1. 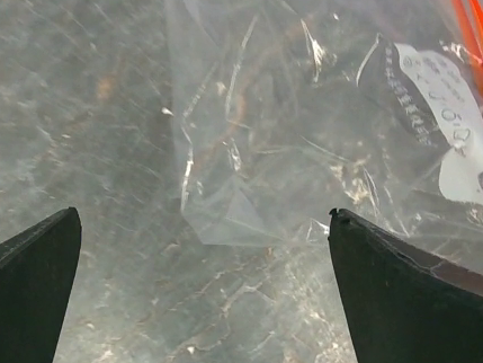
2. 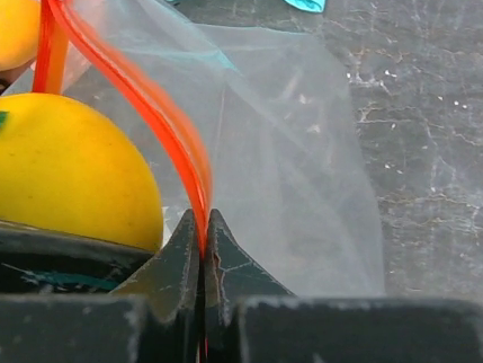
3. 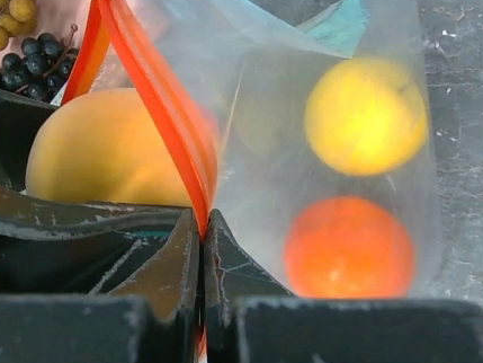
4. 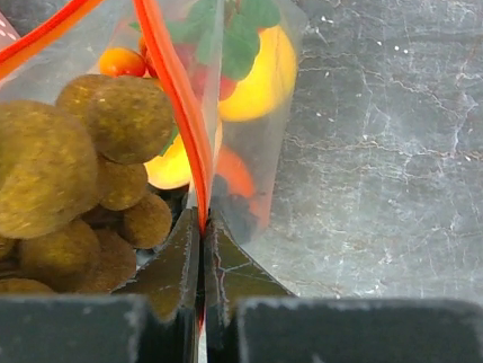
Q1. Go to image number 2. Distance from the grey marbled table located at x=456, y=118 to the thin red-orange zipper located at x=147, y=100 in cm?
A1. 31.2 centimetres

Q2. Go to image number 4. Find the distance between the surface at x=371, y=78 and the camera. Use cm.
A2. 35.1 centimetres

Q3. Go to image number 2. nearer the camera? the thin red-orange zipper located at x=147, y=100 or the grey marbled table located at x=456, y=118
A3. the thin red-orange zipper

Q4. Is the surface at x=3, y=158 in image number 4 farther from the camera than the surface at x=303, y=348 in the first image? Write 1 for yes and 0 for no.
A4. 0

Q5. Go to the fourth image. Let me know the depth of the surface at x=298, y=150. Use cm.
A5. 36.4 centimetres

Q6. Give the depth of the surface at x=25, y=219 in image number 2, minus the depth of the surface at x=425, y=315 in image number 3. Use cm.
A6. 6.7 centimetres

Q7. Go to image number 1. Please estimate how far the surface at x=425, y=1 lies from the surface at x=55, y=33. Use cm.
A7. 30.9 centimetres

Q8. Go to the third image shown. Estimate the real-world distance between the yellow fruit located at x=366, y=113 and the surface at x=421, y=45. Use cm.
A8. 9.0 centimetres

